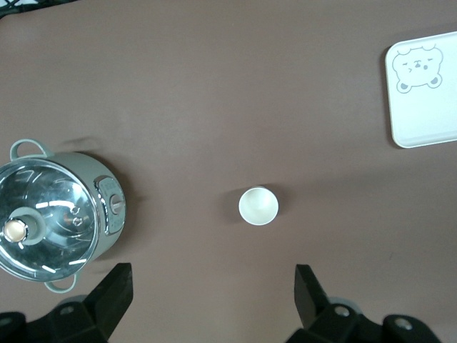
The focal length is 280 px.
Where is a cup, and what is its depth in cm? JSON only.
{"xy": [258, 206], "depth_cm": 54.9}
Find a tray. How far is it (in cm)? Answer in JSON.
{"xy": [421, 66], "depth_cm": 57.9}
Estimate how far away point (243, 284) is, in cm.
66.0
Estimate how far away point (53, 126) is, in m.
0.63
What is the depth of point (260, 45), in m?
0.59
